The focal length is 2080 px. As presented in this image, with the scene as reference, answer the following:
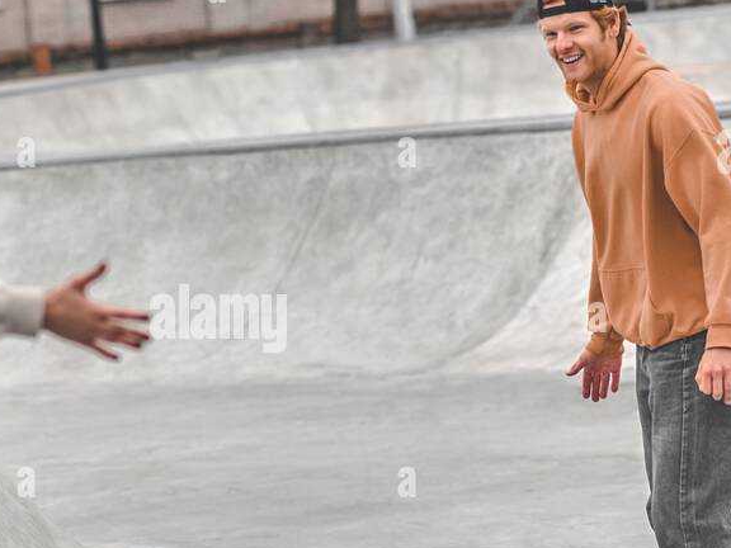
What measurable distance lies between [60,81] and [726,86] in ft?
25.1

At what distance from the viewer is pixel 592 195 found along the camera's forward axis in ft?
16.9

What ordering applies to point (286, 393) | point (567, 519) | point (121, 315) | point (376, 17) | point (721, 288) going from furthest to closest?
point (376, 17) → point (286, 393) → point (567, 519) → point (721, 288) → point (121, 315)

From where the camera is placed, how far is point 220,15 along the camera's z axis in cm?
4494

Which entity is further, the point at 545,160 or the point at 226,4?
the point at 226,4

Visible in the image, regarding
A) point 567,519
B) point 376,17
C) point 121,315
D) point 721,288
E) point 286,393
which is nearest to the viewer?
point 121,315

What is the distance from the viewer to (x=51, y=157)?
1411 cm

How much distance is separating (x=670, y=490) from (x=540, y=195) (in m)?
7.99

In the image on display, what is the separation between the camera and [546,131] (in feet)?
43.1

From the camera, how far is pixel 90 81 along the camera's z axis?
2320cm

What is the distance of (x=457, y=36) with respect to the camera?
2628cm

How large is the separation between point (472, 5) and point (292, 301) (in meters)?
32.8

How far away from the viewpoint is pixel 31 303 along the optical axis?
9.04 feet

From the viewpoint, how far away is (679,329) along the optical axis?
4.89 meters

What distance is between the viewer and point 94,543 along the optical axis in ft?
26.5

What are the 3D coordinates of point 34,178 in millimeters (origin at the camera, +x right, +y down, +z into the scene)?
(-2238, -652, 13997)

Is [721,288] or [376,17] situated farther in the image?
[376,17]

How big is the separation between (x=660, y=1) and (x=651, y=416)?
30.6 meters

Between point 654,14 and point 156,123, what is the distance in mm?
6363

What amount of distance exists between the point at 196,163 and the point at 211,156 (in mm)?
111

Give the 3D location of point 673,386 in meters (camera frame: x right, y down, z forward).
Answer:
(0.72, 0.26, 4.92)

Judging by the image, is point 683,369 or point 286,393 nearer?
point 683,369

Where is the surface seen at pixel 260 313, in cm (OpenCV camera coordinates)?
(-65, 25, 1283)
